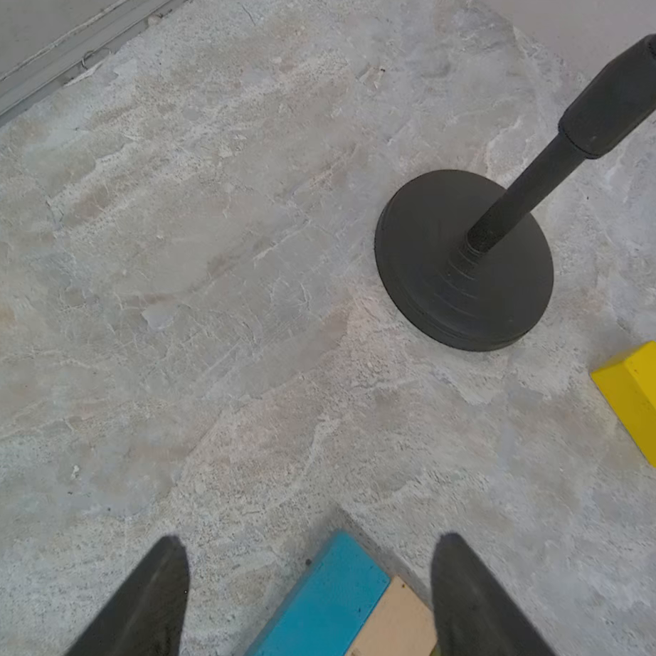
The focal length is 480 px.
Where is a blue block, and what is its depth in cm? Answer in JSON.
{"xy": [296, 654], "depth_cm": 19.3}
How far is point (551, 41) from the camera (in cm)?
40.6
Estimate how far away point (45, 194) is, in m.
0.261
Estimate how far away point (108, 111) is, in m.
0.290
